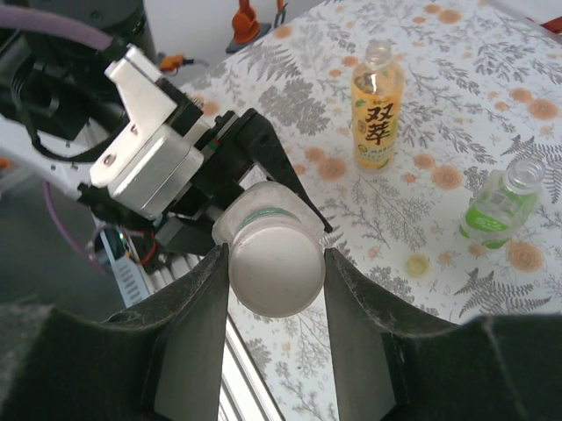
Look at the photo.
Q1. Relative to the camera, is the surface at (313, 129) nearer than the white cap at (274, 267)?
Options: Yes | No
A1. No

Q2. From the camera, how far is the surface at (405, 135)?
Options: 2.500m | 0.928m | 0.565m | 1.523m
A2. 0.565m

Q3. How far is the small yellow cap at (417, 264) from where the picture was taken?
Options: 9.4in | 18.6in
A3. 18.6in

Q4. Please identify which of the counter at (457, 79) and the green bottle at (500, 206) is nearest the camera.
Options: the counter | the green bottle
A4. the green bottle

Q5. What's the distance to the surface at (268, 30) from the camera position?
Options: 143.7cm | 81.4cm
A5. 81.4cm

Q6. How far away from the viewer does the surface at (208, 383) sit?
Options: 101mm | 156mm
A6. 101mm

